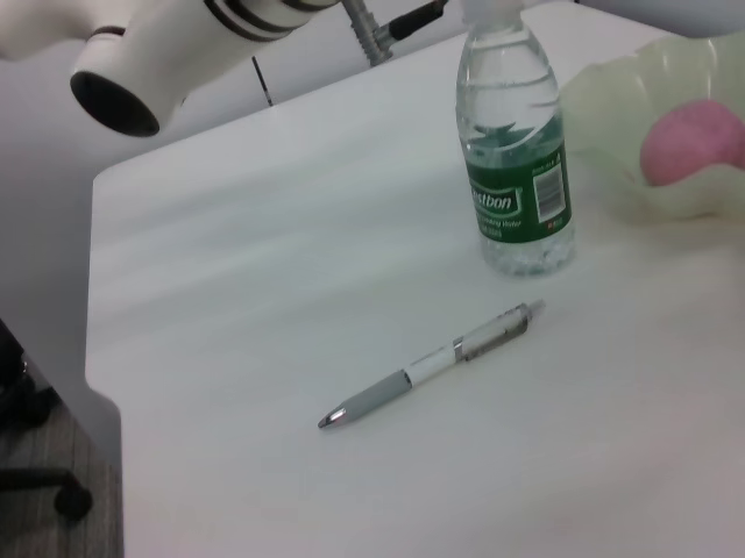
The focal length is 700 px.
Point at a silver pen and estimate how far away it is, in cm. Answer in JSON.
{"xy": [508, 326], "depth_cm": 40.4}
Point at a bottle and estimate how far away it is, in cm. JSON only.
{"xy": [508, 111], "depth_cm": 38.4}
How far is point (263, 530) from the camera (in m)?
0.341
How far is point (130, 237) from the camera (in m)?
0.639
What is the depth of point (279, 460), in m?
0.375
